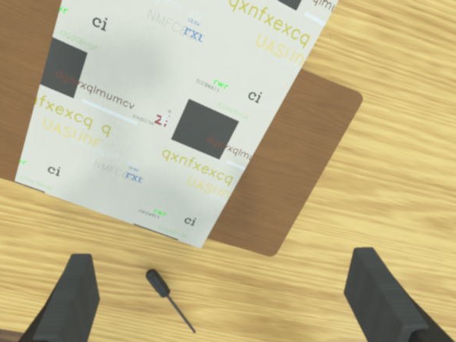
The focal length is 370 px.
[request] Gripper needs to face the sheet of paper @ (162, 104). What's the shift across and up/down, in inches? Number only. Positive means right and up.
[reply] [-1.6, +0.1]
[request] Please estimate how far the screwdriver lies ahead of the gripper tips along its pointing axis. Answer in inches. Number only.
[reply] 8.5
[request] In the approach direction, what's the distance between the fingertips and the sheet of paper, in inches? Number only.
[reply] 9.2
